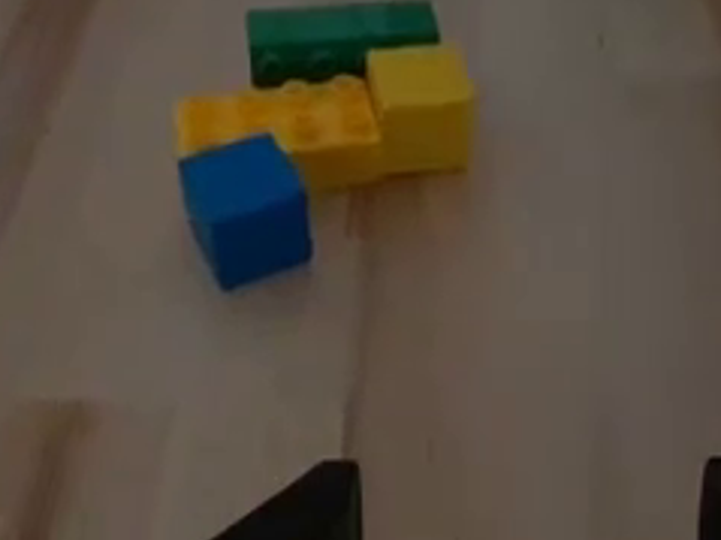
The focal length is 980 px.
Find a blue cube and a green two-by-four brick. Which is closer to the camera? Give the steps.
Blue cube: pixel (245, 197), depth ≈ 27.9 cm
Green two-by-four brick: pixel (312, 43), depth ≈ 32.2 cm
Comparison: 27.9 < 32.2
Closer: blue cube
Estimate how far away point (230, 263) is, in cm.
28.8
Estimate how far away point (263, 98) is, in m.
0.318
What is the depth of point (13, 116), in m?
0.339
